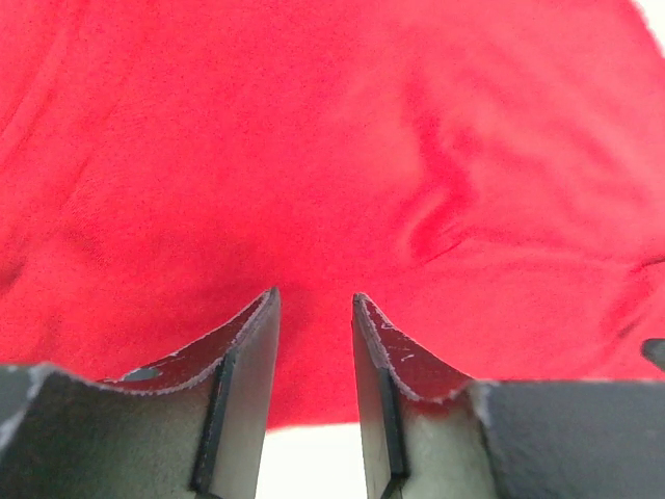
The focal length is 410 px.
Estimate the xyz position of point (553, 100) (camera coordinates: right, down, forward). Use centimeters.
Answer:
(16.7, -11.4, 30.2)

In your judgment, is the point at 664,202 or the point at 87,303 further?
the point at 664,202

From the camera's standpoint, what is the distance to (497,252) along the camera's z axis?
0.29 meters

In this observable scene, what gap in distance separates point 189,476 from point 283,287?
0.14 metres

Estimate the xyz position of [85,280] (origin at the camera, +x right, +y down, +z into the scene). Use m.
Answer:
(-0.097, 0.011, 0.160)

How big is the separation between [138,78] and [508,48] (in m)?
0.23

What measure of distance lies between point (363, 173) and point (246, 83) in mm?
76

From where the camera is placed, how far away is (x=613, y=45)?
0.34 metres

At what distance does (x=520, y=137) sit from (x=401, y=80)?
113 millimetres

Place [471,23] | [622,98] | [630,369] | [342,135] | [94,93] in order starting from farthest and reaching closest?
[630,369], [622,98], [471,23], [342,135], [94,93]

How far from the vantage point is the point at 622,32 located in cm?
34.0

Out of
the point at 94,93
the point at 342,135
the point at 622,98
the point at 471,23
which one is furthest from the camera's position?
the point at 622,98

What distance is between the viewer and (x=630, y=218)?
1.288 feet

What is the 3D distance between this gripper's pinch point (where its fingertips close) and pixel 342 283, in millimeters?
76

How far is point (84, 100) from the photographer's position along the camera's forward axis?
0.15 meters

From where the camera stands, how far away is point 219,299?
190 mm

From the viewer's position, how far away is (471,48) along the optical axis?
0.828 feet

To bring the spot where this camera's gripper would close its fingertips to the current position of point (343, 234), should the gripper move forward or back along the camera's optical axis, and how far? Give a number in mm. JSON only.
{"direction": "forward", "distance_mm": 71}

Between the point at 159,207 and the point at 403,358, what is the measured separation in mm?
128

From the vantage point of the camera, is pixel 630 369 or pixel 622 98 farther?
pixel 630 369

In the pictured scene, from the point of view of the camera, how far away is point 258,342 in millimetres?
108

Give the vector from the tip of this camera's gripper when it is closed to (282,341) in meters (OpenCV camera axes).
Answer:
(-0.019, 0.028, 0.059)

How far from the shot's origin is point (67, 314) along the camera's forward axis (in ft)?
0.52

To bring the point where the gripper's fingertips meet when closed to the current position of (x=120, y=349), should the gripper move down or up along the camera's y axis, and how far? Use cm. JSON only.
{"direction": "down", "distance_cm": 2.3}

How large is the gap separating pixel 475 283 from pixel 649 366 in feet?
1.06

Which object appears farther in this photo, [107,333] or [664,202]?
[664,202]

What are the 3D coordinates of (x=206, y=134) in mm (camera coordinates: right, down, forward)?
(-55, -51, 177)
